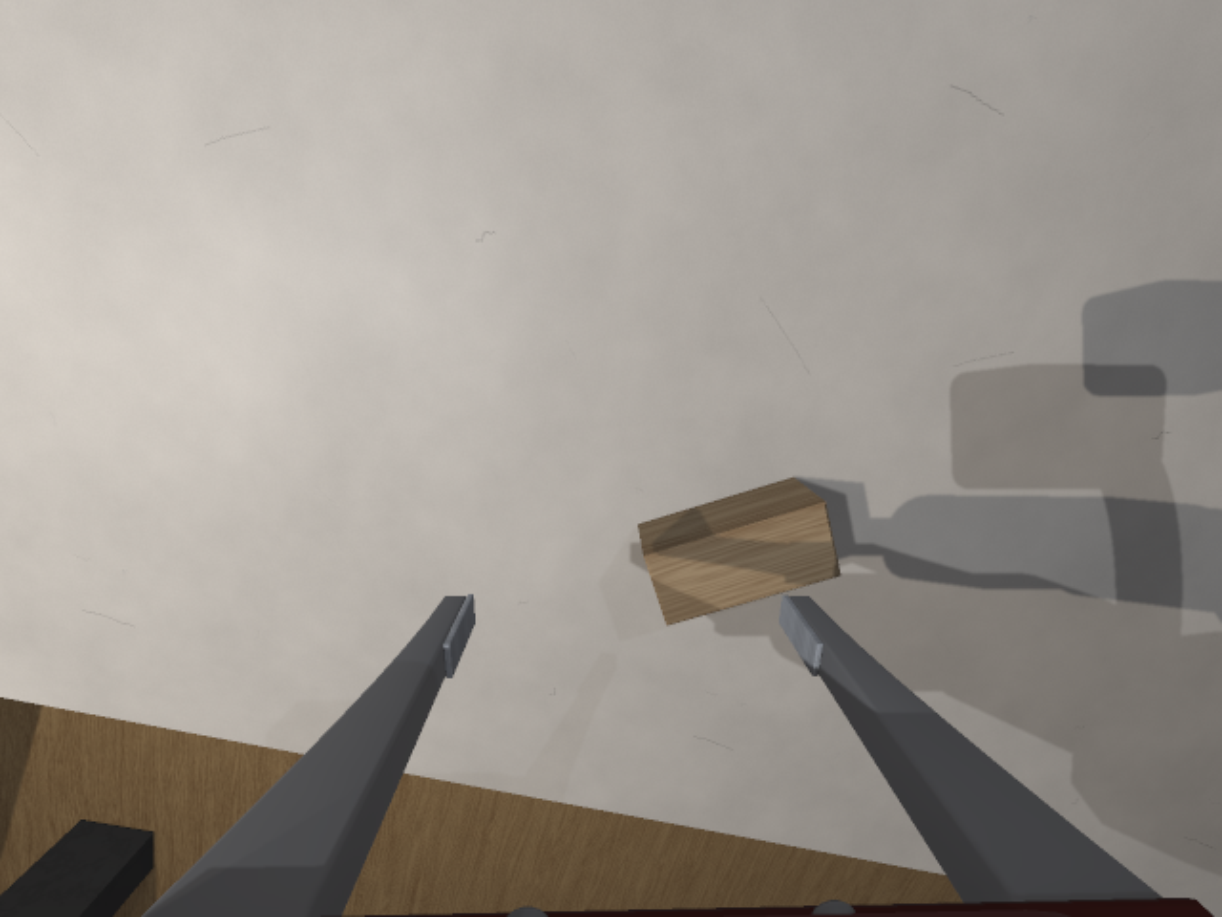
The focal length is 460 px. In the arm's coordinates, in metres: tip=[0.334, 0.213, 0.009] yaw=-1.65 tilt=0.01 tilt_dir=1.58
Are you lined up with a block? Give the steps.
Block: pixel (739, 549)
Where the gripper would land: (618, 496)
Gap right in the picture ≈ 0.050 m
Gap up in the picture ≈ -0.010 m
Picture right, in the arm's axes = (cos(yaw), sin(yaw)) = (cos(-1.65), sin(-1.65)) = (-0.079, -0.997)
Picture up, in the arm's axes = (-sin(yaw), cos(yaw)) = (0.997, -0.079)
Move = gap right · picture right + gap up · picture up = 0.050 · (-0.079, -0.997) + (-0.010) · (0.997, -0.079) = (-0.014, -0.049) m
Target = tip + move = (0.334, 0.213) + (-0.014, -0.049) = (0.320, 0.164) m
Length of the move = √((-0.014)² + (-0.049)²) = 0.051 m
Lined up (within 0.02 m)? 0.051 ≥ 0.02, so no
